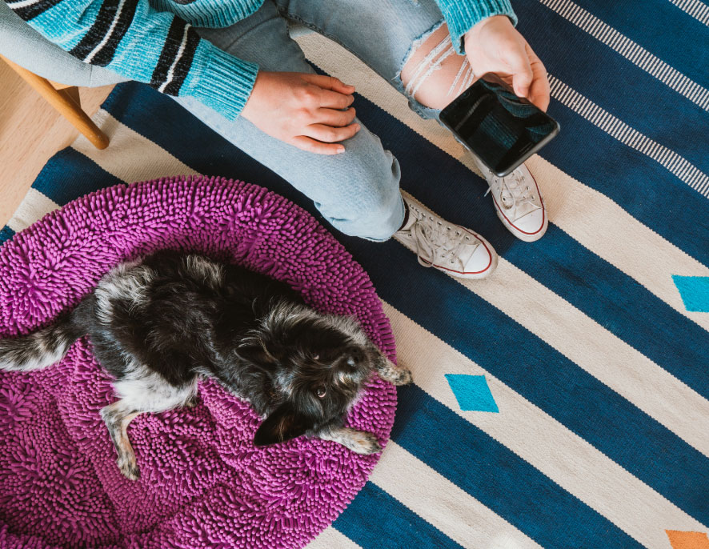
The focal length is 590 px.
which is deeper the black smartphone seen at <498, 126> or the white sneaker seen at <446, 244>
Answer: The more distant is the white sneaker.
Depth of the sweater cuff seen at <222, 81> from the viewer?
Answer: Roughly 74.6 centimeters from the viewpoint.
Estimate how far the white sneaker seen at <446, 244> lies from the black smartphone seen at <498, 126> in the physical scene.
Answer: About 34.5 centimeters apart.
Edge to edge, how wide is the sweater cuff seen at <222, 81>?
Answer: Maybe 10.5 centimeters.
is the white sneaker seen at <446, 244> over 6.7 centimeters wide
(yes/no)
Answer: yes
